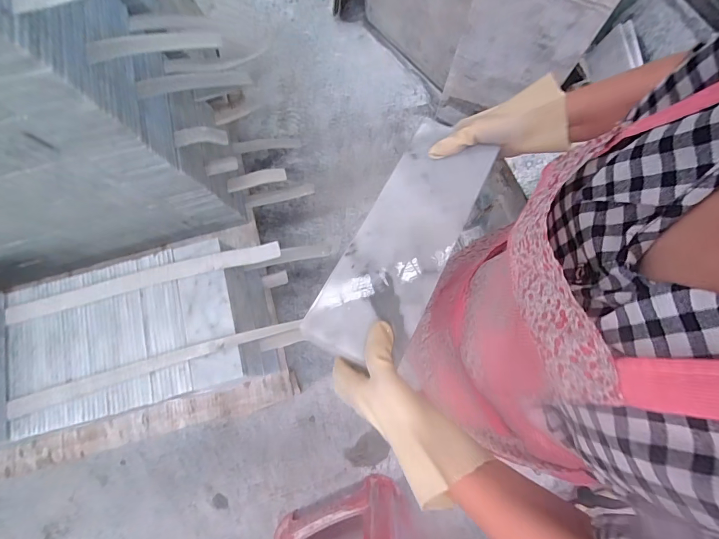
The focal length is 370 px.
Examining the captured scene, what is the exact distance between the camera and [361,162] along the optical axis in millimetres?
1357

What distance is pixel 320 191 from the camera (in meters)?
1.329

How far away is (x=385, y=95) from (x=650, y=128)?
1367mm

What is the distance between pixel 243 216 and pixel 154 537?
986 mm

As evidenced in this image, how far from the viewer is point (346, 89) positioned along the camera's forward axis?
4.727ft

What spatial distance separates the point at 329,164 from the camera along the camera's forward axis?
1.361 m

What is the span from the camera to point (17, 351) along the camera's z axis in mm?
768

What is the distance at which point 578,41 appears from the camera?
90.1 cm

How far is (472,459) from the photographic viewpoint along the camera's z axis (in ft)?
1.033

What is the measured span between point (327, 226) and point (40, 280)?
2.739 ft

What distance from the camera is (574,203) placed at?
249 mm

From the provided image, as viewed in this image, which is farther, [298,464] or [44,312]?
[298,464]

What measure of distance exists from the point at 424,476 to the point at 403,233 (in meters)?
0.231

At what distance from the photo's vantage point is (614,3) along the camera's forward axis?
0.807m

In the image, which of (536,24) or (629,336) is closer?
(629,336)

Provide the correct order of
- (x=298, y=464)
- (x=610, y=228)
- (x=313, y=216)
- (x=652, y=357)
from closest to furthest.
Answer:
(x=652, y=357) < (x=610, y=228) < (x=298, y=464) < (x=313, y=216)

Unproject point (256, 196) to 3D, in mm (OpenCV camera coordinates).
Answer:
(-296, -211, 1065)

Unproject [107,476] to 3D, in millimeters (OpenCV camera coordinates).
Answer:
(-768, 632, 1131)

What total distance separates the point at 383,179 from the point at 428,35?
1.714 feet

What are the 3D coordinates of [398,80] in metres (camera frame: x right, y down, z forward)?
(0.152, -0.741, 1.453)

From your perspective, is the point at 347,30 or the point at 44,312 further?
the point at 347,30

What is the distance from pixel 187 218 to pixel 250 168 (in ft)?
1.543

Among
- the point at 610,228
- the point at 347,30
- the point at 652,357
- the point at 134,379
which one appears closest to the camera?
the point at 652,357
